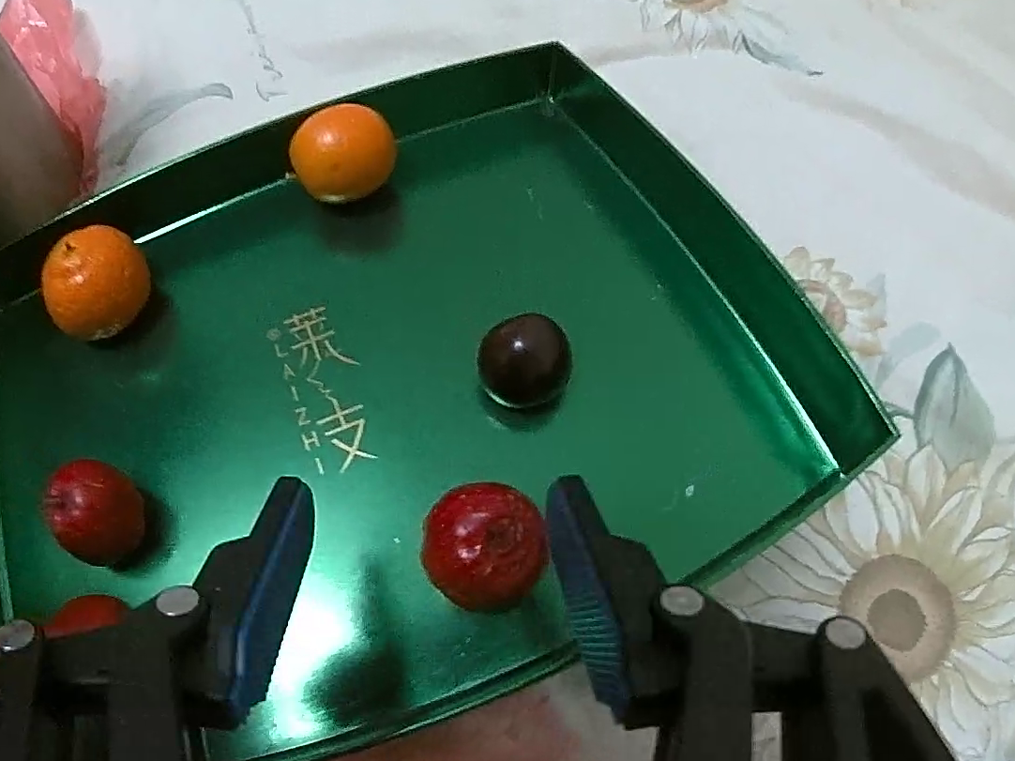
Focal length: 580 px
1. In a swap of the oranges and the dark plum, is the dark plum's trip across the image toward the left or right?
Left.
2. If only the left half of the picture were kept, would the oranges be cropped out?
No.
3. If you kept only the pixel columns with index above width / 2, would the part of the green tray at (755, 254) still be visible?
Yes.
